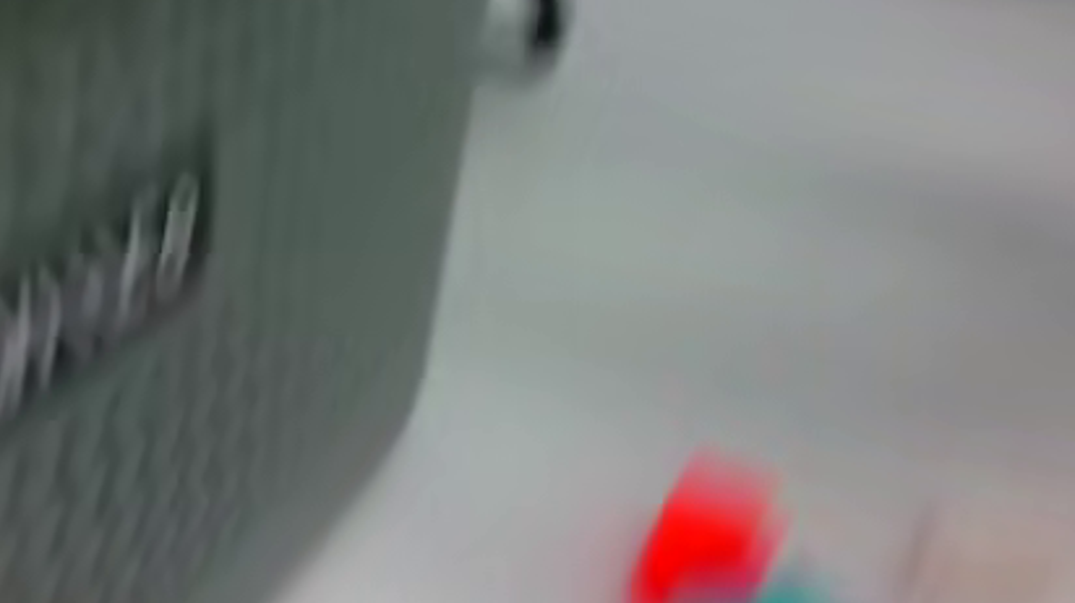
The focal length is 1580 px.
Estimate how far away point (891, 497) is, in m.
0.43
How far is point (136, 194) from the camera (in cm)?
23.2
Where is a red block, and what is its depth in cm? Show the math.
Position in the image: (713, 539)
Edge pixels: (651, 533), (758, 587)
Apparent size = √((758 − 651)² + (587 − 533)²) = 120 px
Real size ≈ 2.6 cm
Depth = focal length × real size ÷ apparent size = 1580 × 2.6 ÷ 120 = 34.2 cm
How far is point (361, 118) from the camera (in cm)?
30.2
